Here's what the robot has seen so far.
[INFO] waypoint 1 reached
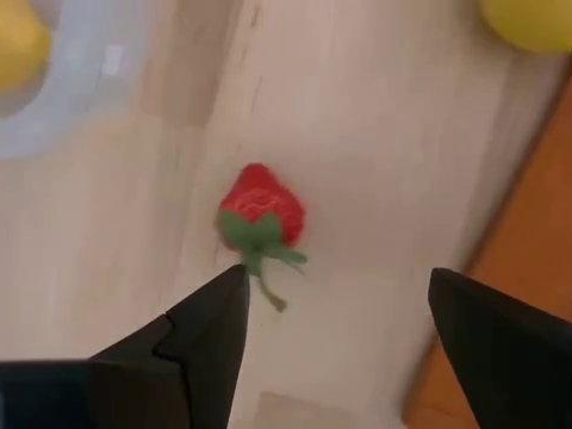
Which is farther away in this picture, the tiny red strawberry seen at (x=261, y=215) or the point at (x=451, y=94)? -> the point at (x=451, y=94)
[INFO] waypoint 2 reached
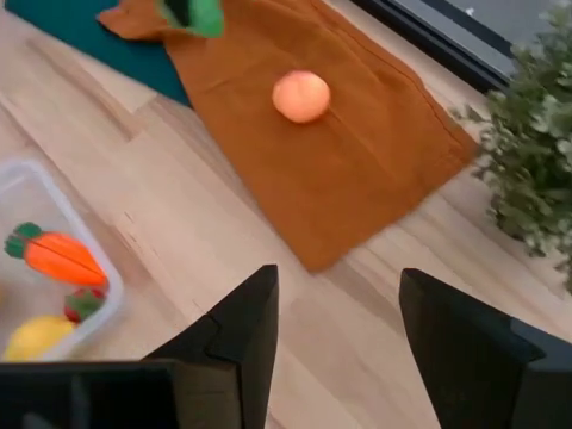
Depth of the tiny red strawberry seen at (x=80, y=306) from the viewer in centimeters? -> 32.4 cm
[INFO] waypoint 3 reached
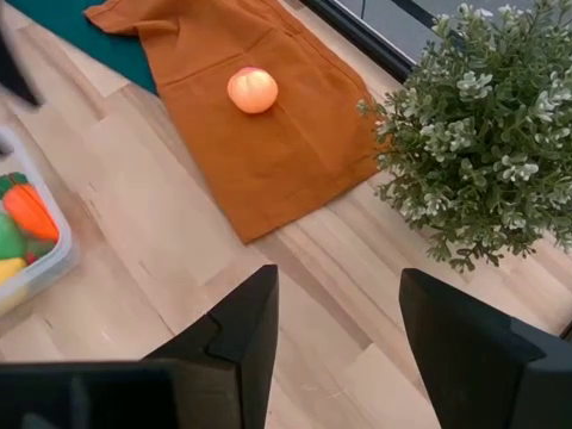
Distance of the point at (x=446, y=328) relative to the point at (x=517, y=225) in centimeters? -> 21.1 cm
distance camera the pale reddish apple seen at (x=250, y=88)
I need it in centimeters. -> 43.2 cm
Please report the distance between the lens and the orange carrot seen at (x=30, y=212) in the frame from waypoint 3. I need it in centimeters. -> 38.6 cm
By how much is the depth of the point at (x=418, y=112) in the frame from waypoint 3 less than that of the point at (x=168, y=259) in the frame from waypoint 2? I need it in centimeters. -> 9.5 cm
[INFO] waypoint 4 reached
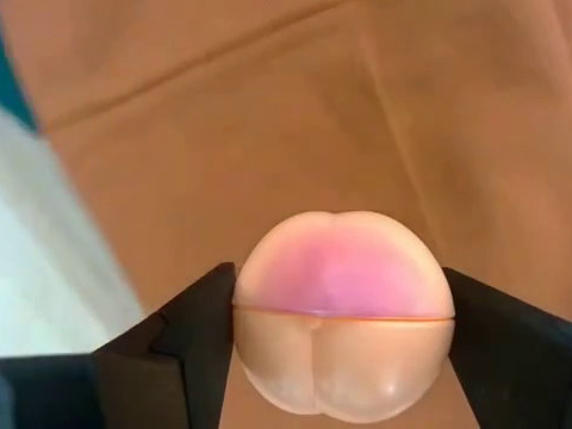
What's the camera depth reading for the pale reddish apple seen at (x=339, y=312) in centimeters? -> 7.7 cm
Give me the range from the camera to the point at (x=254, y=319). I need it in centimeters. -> 8.4 cm
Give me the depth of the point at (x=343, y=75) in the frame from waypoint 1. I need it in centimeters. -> 15.7 cm
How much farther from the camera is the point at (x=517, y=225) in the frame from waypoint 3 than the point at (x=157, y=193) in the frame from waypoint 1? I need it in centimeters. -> 8.8 cm
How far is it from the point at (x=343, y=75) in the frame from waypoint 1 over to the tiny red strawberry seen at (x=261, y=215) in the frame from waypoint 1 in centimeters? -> 6.9 cm
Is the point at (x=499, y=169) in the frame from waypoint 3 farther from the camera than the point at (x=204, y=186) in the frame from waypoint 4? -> yep
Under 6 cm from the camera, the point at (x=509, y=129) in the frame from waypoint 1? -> nope
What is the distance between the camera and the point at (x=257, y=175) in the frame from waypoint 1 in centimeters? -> 14.9 cm
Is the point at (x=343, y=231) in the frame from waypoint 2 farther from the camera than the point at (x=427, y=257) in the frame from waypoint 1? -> yep
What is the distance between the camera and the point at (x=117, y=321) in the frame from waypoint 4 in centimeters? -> 16.6 cm
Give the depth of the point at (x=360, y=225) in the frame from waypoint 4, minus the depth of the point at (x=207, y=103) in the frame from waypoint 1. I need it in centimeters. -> -7.2 cm
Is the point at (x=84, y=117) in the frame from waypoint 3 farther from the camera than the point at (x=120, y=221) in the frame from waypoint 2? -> yep
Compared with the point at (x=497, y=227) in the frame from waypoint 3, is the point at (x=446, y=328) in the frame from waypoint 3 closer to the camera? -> yep
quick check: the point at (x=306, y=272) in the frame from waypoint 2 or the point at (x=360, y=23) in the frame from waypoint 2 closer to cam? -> the point at (x=306, y=272) in the frame from waypoint 2
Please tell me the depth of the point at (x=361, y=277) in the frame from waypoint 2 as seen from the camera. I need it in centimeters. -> 35.8 cm
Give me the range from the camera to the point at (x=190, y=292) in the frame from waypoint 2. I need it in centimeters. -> 35.9 cm
